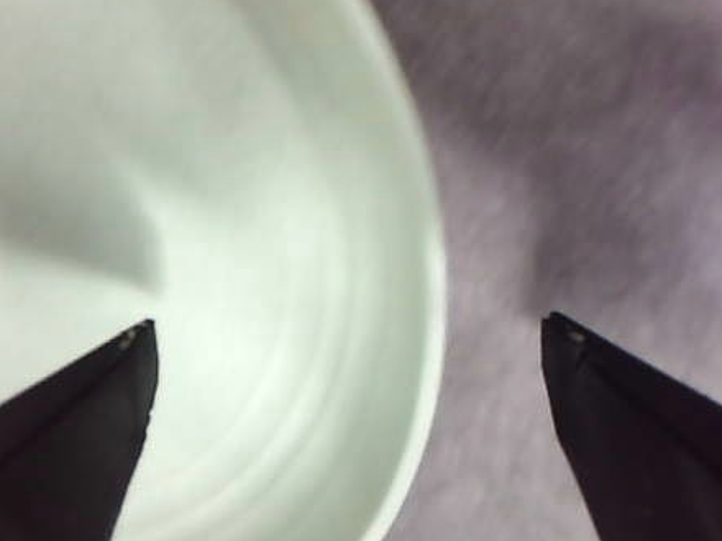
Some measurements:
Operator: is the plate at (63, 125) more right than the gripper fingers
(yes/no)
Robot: No
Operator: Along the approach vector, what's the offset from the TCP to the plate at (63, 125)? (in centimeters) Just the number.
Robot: 2.8
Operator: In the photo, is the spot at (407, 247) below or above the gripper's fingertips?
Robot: Above
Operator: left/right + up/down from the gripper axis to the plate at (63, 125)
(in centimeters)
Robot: 5.7 to the left and 3.2 up
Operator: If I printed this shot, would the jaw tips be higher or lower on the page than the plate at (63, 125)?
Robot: Lower
